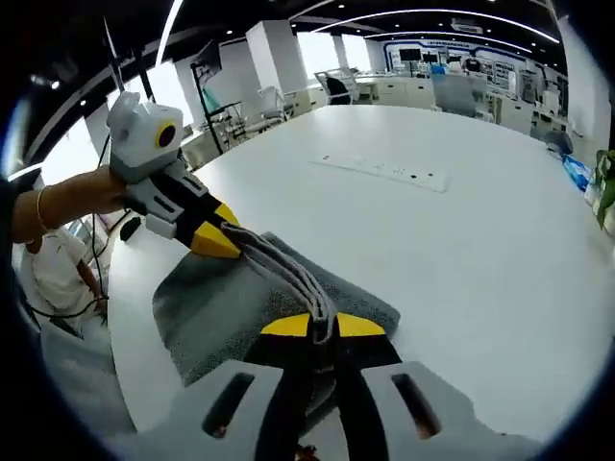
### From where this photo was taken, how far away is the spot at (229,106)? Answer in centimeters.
About 152.5 cm.

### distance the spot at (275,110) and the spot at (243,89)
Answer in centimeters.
Approximately 203.2 cm.

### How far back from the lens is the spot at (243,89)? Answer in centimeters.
Looks like 379.0 cm.

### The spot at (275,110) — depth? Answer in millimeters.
Somewhere near 2779 mm.

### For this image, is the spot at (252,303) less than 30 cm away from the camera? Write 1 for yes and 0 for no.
1

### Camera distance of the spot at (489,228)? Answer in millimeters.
It's roughly 195 mm from the lens.

